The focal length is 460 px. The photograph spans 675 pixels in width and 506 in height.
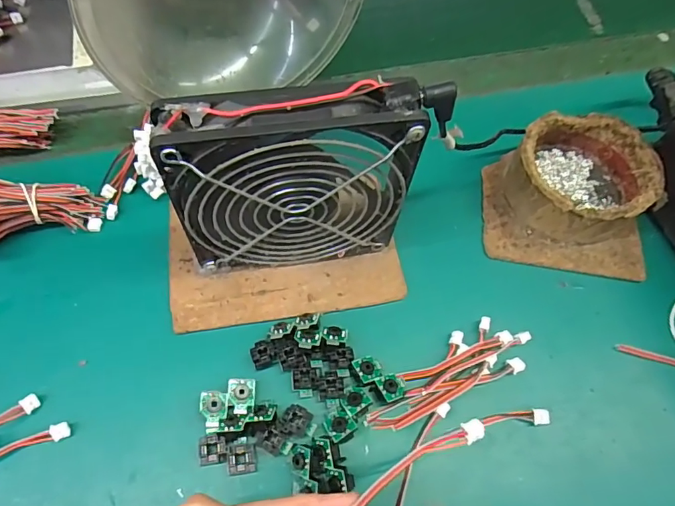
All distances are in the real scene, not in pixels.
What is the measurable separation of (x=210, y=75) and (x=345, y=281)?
17.4cm

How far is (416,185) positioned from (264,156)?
0.161 meters

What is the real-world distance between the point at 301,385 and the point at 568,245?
0.197 meters

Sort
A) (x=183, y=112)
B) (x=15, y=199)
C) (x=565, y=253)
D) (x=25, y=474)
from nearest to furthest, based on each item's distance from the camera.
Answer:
(x=183, y=112)
(x=25, y=474)
(x=15, y=199)
(x=565, y=253)

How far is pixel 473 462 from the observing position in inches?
9.90

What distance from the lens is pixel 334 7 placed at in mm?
312

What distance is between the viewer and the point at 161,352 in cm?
26.4

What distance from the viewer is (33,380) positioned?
257 mm

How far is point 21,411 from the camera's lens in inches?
9.44

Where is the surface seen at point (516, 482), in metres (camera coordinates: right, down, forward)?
(0.094, 0.120, 0.250)

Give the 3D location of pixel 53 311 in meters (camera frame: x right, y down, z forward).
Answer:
(-0.175, 0.036, 0.275)

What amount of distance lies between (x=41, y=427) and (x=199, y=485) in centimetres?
9.3

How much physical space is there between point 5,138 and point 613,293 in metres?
0.418

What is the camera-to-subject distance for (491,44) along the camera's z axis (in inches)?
16.30

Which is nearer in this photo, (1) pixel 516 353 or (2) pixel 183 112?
(2) pixel 183 112

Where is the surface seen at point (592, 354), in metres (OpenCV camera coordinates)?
(0.152, 0.061, 0.289)

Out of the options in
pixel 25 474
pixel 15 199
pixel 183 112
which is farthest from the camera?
pixel 15 199

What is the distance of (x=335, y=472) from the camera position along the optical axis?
0.771ft

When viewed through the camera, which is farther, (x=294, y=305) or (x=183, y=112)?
(x=294, y=305)

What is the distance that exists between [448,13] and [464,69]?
0.081m

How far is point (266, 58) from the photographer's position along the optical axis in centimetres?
33.7

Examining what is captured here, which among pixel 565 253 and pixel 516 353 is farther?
pixel 565 253

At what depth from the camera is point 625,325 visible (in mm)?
298
